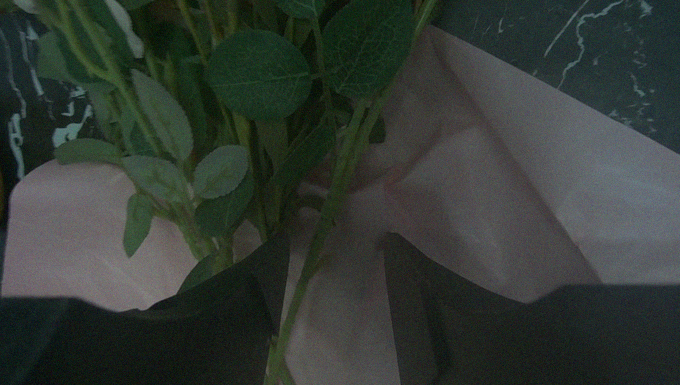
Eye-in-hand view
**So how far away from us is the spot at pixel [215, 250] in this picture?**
Approx. 15.8 centimeters

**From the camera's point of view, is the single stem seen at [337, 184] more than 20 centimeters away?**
No

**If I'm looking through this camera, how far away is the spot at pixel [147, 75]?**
Approx. 15.3 centimeters

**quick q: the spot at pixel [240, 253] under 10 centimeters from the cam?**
No

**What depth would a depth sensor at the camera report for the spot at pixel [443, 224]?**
Approx. 15.2 centimeters

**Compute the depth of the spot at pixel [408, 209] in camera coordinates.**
Approx. 15.6 centimeters

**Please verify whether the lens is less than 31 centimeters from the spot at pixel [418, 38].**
Yes

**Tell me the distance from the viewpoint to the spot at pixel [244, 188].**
Approx. 14.9 centimeters

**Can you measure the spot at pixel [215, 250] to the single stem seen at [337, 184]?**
Approx. 6.4 centimeters

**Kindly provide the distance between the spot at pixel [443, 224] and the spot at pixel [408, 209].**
Approx. 1.6 centimeters

